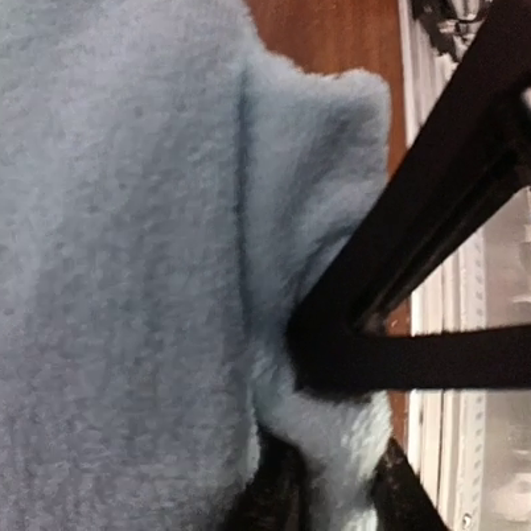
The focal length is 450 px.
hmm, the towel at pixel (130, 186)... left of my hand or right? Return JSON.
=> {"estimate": "left"}
